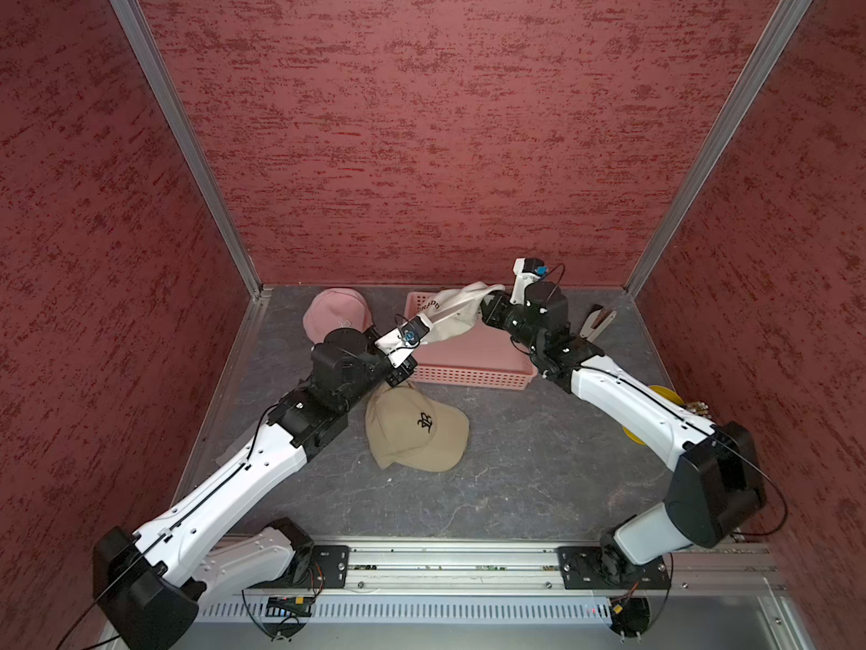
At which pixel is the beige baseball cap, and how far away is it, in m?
(408, 427), 0.872 m
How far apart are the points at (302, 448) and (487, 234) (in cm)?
81.7
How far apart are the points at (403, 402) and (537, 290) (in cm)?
41.2
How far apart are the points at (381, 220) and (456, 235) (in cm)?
21.5
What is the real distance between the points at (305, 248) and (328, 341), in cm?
72.2
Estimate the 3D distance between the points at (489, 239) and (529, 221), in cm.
12.1
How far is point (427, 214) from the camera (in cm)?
106.3
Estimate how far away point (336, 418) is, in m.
0.53
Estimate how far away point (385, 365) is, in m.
0.61
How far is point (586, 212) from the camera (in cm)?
106.6
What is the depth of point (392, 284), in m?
1.29
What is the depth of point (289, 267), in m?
1.22
